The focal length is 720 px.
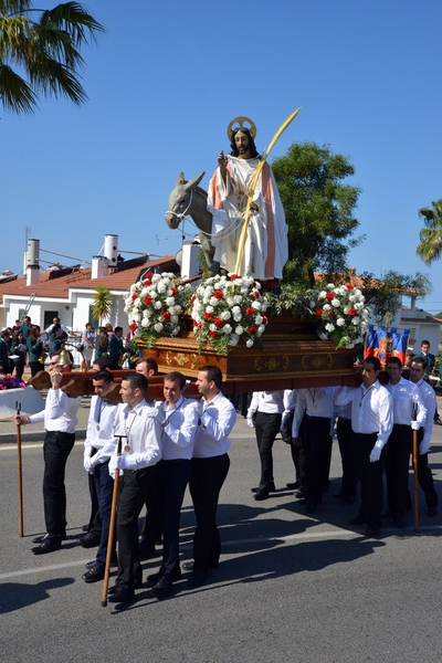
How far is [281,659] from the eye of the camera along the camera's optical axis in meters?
4.66

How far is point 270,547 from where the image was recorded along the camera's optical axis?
7.00 meters

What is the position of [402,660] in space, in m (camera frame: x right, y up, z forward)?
(1.19, -2.16, 4.73)

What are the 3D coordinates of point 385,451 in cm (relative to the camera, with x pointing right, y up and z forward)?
(182, -133, 799)

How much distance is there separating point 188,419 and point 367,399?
2665 millimetres

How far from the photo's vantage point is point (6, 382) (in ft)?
44.4

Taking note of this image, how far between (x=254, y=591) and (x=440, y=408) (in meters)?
14.9

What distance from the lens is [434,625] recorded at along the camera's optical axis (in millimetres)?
5273

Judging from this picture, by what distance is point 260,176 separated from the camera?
8.02 meters

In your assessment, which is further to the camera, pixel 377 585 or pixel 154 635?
pixel 377 585

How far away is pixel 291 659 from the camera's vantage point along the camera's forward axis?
4672mm

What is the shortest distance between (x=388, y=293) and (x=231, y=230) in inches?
680

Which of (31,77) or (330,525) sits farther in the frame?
(31,77)

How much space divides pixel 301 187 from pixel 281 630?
1910 cm

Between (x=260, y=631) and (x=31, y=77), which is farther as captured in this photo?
(x=31, y=77)

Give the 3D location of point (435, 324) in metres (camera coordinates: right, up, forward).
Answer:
(13.41, 0.45, 45.03)

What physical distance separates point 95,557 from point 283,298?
3.22 m

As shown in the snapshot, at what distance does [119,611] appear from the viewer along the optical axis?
5352 millimetres

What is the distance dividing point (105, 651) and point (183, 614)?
31.4 inches

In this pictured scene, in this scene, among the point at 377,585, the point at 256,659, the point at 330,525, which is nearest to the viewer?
the point at 256,659

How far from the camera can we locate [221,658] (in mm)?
4656

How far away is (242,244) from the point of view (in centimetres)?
768

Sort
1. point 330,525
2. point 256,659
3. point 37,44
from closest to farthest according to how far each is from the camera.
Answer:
point 256,659, point 330,525, point 37,44
